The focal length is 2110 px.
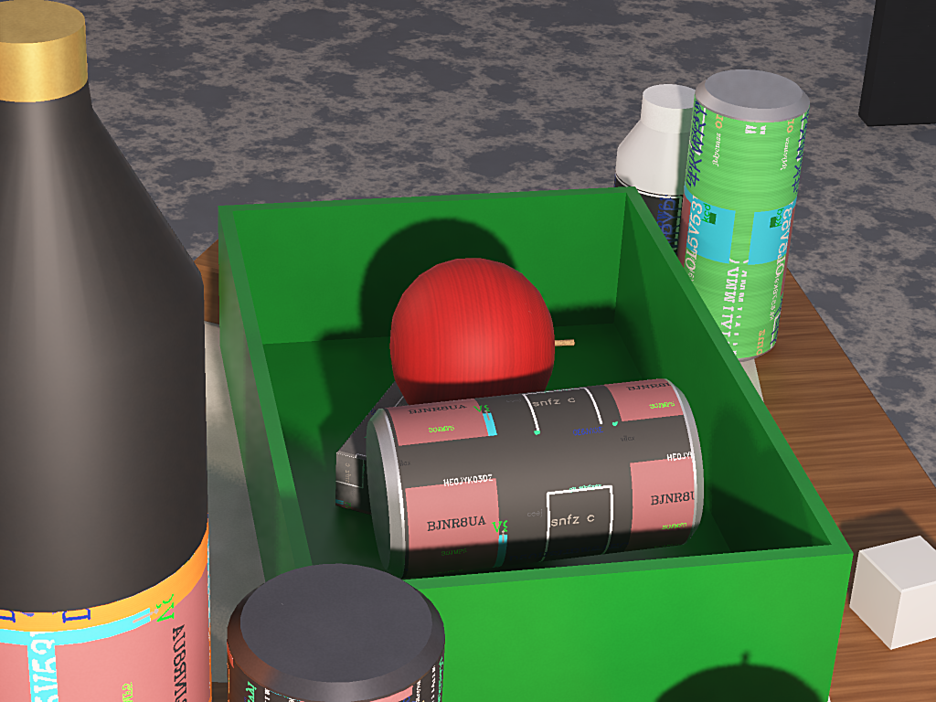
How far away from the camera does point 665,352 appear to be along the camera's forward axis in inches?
37.66

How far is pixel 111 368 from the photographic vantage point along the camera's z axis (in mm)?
549

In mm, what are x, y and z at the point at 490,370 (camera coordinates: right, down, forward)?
(9, 8, 853)

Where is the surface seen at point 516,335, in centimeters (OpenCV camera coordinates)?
(2.0, -0.6, 85.6)

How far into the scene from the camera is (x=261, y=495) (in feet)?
2.771

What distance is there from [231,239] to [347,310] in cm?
8.5

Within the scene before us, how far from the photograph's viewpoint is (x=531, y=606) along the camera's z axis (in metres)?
0.743

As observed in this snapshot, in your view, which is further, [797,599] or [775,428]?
[775,428]

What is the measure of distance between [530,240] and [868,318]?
1759 millimetres

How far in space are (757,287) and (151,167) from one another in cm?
208.0

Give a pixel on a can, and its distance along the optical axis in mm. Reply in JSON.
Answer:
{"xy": [742, 200], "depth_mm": 971}

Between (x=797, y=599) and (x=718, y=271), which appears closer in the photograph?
(x=797, y=599)

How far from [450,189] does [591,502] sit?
2188mm

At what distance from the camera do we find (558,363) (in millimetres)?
1006

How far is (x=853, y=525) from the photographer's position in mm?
907

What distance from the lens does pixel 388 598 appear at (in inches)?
25.50

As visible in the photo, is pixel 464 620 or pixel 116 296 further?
pixel 464 620

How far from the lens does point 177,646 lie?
0.613m
